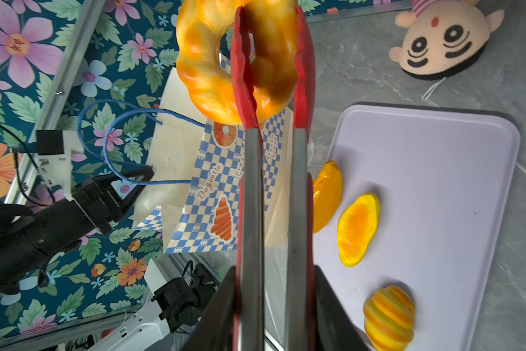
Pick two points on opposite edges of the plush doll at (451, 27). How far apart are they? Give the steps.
Actual span ≈ 13.9 cm
Edge pixels: (411, 8), (485, 44)
Span in the image = √((485 - 411)² + (44 - 8)²) = 82 px
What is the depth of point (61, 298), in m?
0.584
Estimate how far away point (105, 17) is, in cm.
51.9
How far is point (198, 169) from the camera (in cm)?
28.6
